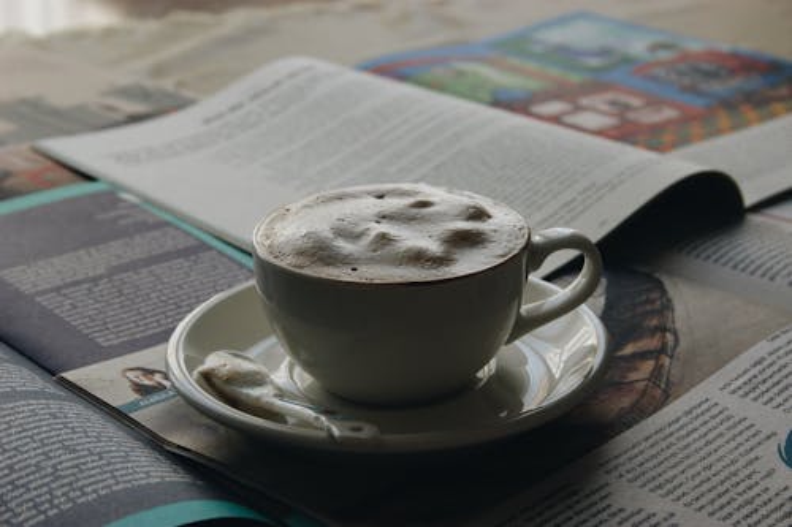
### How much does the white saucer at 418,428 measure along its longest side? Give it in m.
0.156

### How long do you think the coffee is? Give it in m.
0.094

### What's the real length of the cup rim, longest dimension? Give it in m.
0.095

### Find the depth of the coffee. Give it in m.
0.551

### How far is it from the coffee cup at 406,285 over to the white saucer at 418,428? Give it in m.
0.059

